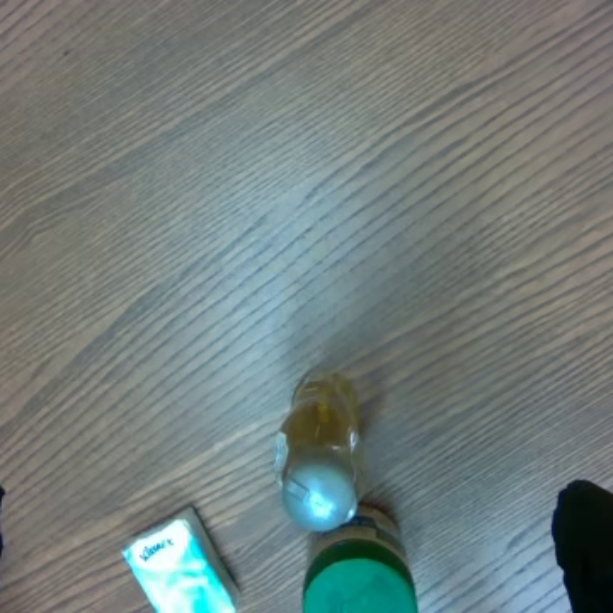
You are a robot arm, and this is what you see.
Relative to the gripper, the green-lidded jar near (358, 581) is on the right.
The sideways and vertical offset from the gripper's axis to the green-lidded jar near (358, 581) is 3.6 cm right and 19.8 cm down.
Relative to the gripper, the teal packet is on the left.
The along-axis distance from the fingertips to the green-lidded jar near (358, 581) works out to 14.4 cm.
